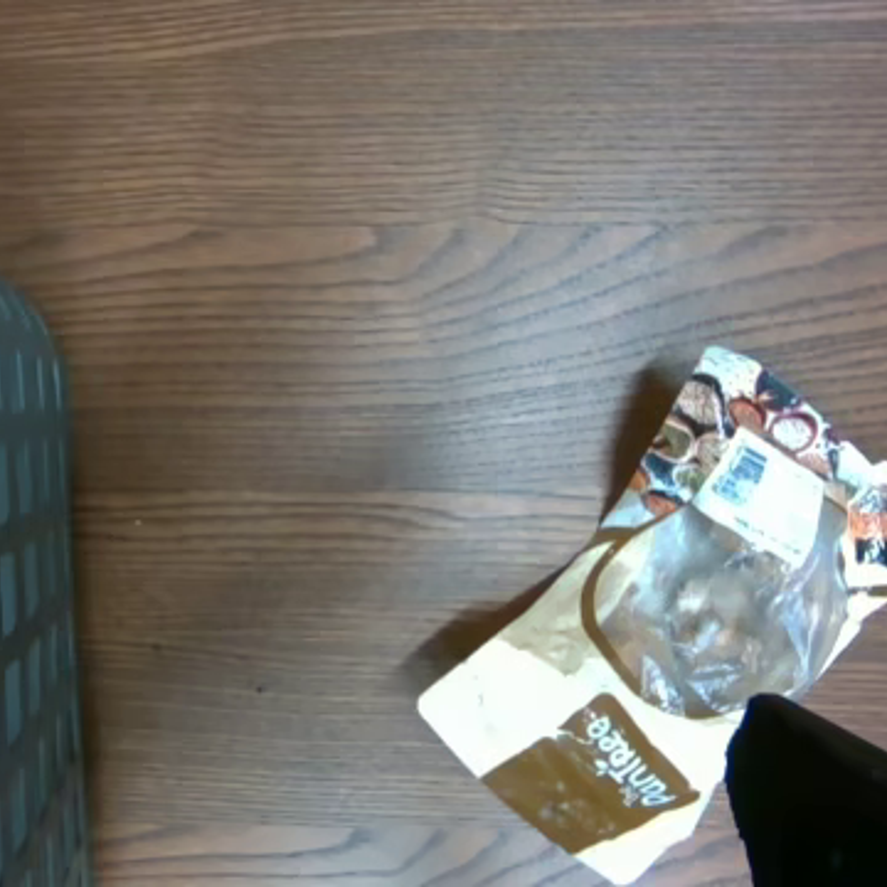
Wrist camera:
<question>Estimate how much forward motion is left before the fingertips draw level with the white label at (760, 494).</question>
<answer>20.8 cm.</answer>
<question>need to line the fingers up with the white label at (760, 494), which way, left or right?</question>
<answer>Right.</answer>
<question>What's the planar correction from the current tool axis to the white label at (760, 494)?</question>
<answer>Right: 16.7 cm; down: 8.5 cm.</answer>
